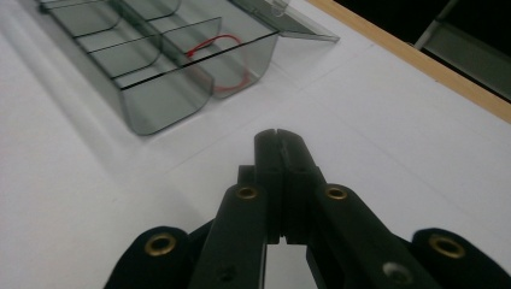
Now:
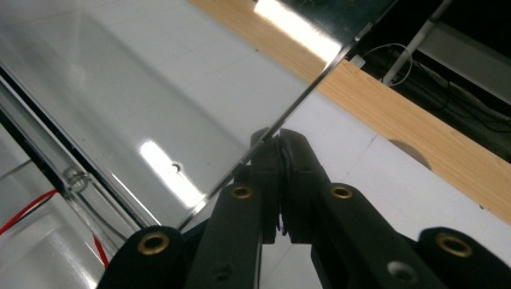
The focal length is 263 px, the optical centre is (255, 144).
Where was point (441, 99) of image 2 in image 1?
hidden
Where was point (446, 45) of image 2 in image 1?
[451, 43]
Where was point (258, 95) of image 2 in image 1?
[300, 19]
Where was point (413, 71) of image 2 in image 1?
hidden
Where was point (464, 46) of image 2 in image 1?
[468, 44]
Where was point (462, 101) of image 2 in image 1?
hidden
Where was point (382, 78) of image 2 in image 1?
hidden
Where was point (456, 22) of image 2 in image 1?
[460, 22]
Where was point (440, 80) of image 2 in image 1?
hidden
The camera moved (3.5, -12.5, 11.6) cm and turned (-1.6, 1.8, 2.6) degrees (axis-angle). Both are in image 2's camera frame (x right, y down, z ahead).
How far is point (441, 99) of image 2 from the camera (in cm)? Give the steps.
Same point in image 1: hidden, so can't triangulate
Estimated depth ≈ 146.2 cm
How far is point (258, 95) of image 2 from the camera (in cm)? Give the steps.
Same point in image 1: (300, 19)
Lens distortion: small
Corrected for the turn = (300, 19) rotated by (1.6, -1.8, -2.6) degrees = (286, 9)
Disparity in y = 9 - 95 = -86 px
Pixels from centre = 9 - 144 = -135 px
Depth = (focal length × move down - pixels from centre × move ahead) / disparity = (263 × (-12.5) - (-135) × 11.6) / (-86) = (-3287.5 - (-1566)) / (-86) = -1721.5 / (-86) = 20.0 cm
